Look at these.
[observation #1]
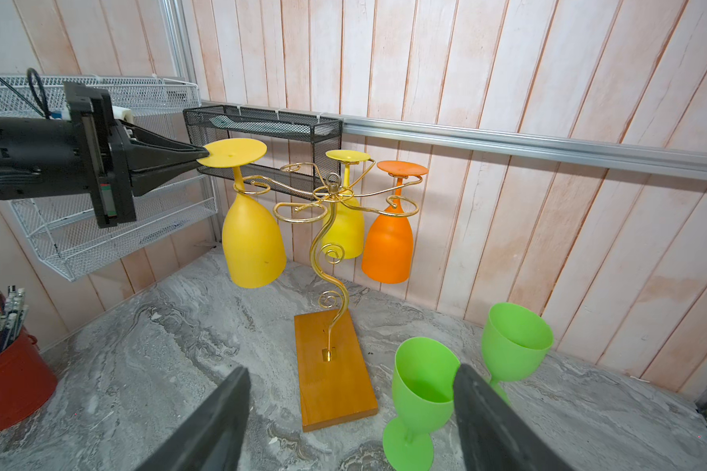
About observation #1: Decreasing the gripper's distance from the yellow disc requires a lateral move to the left.
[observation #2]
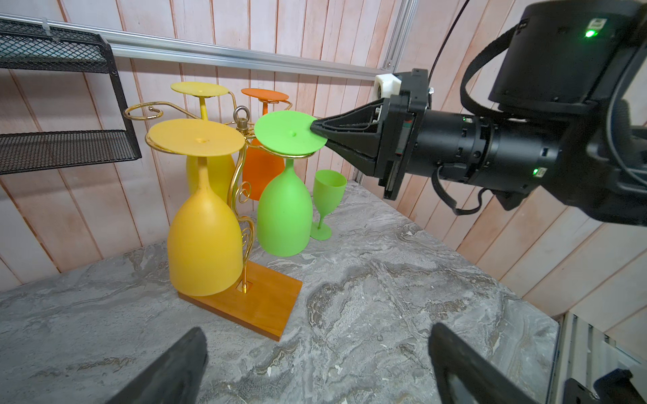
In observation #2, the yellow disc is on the left.
